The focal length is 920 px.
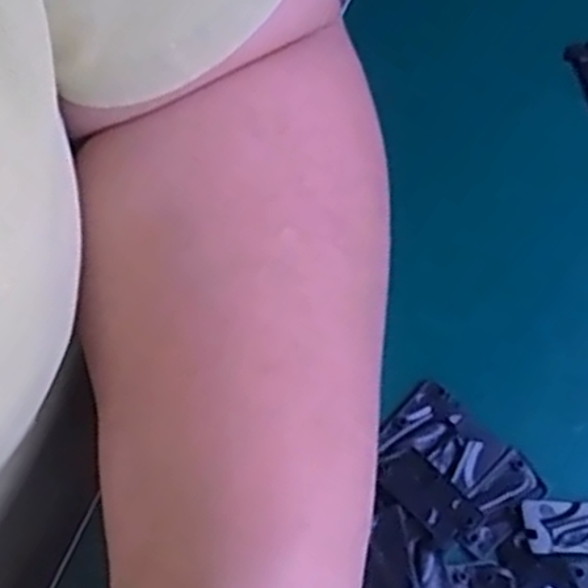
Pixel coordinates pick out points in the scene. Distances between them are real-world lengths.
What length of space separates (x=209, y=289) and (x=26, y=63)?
0.227ft

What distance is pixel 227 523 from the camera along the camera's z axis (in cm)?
18.3

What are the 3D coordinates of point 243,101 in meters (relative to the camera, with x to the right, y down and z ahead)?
(-0.014, -0.052, 0.245)

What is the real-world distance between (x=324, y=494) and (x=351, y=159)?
0.10 metres

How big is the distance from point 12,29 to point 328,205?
99mm

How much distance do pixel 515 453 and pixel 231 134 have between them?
0.441ft

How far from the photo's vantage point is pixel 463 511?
274 millimetres

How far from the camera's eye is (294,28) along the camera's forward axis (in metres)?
0.26

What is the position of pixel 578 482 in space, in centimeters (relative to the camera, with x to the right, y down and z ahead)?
(8.6, 5.7, 28.7)

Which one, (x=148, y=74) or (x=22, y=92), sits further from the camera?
(x=148, y=74)

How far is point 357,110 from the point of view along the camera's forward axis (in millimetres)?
269

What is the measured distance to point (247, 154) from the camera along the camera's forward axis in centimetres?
23.9

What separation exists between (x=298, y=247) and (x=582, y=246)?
0.460 ft

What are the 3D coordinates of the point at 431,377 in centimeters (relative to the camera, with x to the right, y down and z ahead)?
(4.4, 2.7, 30.1)

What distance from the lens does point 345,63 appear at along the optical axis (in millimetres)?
277

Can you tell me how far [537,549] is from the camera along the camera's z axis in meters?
0.27

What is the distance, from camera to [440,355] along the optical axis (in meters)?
0.30

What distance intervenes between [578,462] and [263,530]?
0.14 meters

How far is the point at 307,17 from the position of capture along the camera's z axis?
10.33 inches

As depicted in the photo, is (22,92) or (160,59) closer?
(22,92)
